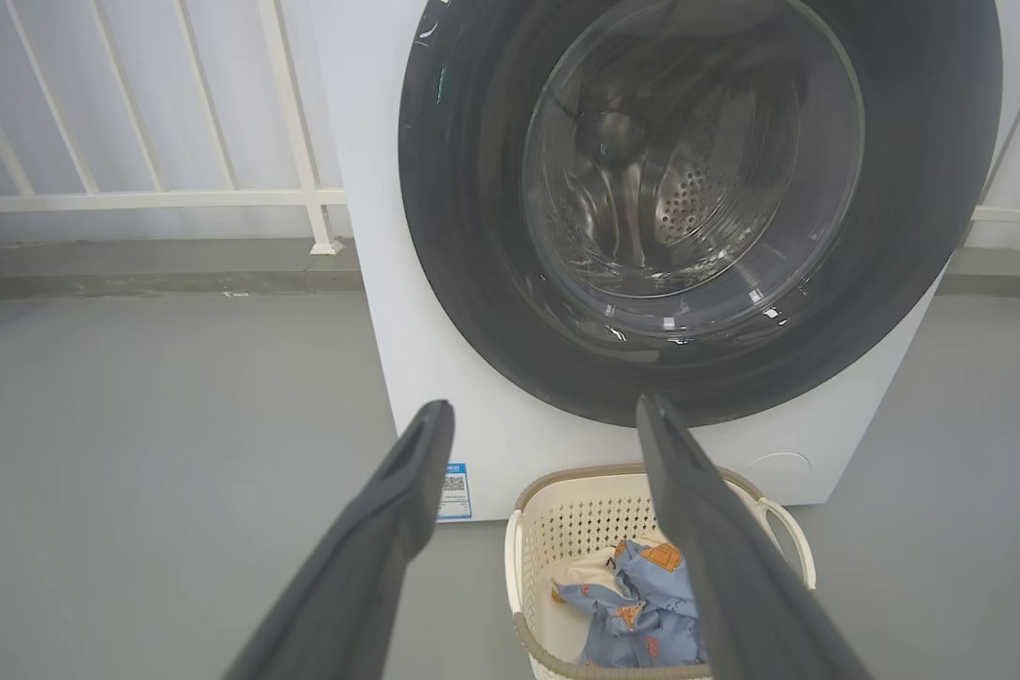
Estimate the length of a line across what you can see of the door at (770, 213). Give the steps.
Physical size ≈ 46.1 cm
Endpoints: (406, 213), (971, 213)
Size in the image = 971 - 406 = 565 px
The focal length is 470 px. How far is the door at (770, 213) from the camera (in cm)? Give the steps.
Depth = focal length * physical size / size in the image = 470 * 46.1 / 565 = 38.3 cm
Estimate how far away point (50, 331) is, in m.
1.027
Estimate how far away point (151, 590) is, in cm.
52.8
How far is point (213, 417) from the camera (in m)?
0.794
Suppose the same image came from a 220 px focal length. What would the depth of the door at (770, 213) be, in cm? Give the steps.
Depth = focal length * physical size / size in the image = 220 * 46.1 / 565 = 18.0 cm
